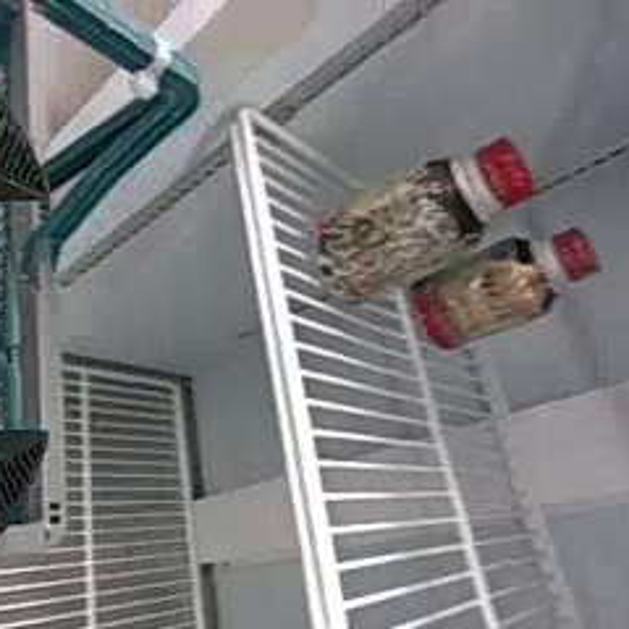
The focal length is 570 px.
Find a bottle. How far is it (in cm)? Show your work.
Pixel: (410, 224)
Endpoints: (320, 271), (526, 168)
Size in pixels = √((526 − 320)² + (271 − 168)²) = 230 px
Physical size ≈ 12.9 cm
Depth = focal length × physical size / size in pixels = 570 × 12.9 / 230 = 32.0 cm
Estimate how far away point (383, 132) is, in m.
0.44
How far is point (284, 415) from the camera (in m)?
0.30
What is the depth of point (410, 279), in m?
0.35
